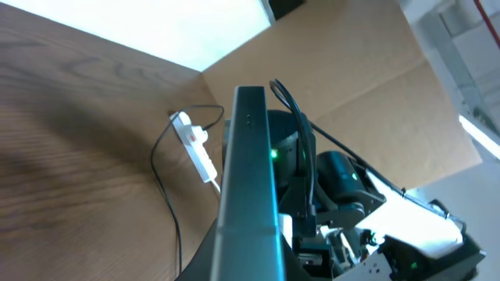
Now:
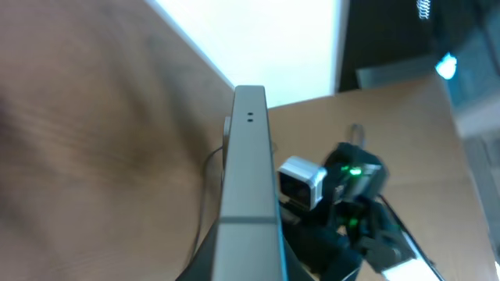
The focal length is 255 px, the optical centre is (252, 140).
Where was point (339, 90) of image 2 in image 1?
[276, 17]
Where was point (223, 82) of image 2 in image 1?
[143, 59]
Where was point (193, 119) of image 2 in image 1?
[114, 119]
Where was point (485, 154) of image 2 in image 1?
[443, 26]
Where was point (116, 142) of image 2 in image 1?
[1, 197]
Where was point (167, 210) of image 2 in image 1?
[118, 230]
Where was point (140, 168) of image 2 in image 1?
[57, 207]
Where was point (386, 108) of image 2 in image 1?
[328, 19]
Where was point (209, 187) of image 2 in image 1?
[167, 179]
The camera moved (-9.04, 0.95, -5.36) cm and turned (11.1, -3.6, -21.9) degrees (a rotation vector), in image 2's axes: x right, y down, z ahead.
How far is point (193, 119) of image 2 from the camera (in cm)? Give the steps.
Same point in image 1: (114, 119)
Lens distortion: small
With the camera's turn undone = (114, 119) rotated by (-11.1, 3.6, 21.9) degrees = (143, 122)
Disparity in x = 143 − 193 = -50 px
Pixels from centre = 143 − 252 = -109 px
Depth = (focal length × move right − pixels from centre × move ahead) / disparity = (255 × (-9.04) − (-109) × (-5.36)) / (-50) = (-2305.2 − 584.24) / (-50) = -2889.44 / (-50) = 57.8 cm
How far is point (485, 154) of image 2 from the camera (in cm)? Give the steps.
Same point in image 1: (443, 26)
Lens distortion: small
With the camera's turn undone = (443, 26) rotated by (-11.1, 3.6, 21.9) degrees = (481, 157)
Disparity in x = 481 − 485 = -4 px, too small to triangulate
Estimated depth ≈ 274.6 cm
